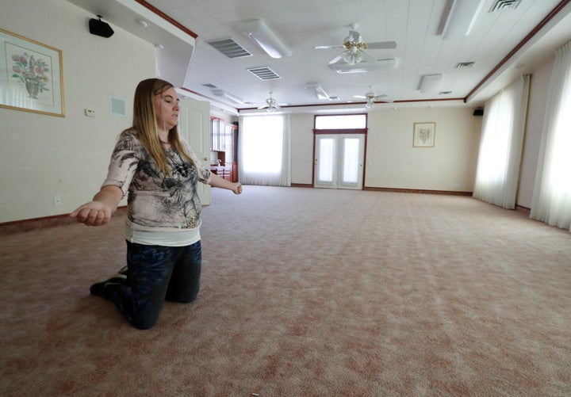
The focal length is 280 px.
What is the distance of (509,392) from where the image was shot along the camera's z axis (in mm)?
972

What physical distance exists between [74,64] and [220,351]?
13.1ft

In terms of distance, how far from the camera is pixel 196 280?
1.53m

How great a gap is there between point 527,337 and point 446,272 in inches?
32.0

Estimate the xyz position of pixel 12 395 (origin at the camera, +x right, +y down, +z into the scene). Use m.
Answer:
(-0.89, 0.64, 0.91)

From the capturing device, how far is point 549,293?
1.78 metres

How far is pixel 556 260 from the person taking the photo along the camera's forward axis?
8.11 feet

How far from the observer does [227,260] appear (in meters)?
2.30

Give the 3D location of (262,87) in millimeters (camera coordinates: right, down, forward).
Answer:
(-626, -3074, 7750)

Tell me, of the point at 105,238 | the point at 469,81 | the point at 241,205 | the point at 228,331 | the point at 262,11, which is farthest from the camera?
the point at 469,81

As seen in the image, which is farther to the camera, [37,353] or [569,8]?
[569,8]

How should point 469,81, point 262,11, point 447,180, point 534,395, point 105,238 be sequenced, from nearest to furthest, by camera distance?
point 534,395, point 105,238, point 262,11, point 469,81, point 447,180

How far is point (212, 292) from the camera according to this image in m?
1.70

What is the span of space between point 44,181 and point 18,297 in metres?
2.22

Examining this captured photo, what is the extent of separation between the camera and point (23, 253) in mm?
2328

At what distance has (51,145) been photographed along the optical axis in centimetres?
328

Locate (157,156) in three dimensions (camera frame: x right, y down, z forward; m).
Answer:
(-0.56, -0.19, 1.23)

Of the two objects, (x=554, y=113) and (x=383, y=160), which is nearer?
(x=554, y=113)

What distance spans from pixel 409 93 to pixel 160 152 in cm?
838

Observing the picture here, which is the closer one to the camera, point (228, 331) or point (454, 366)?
point (454, 366)

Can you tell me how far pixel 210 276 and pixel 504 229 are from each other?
12.9 feet

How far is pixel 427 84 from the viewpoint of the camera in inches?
270

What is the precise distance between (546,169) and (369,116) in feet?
19.4
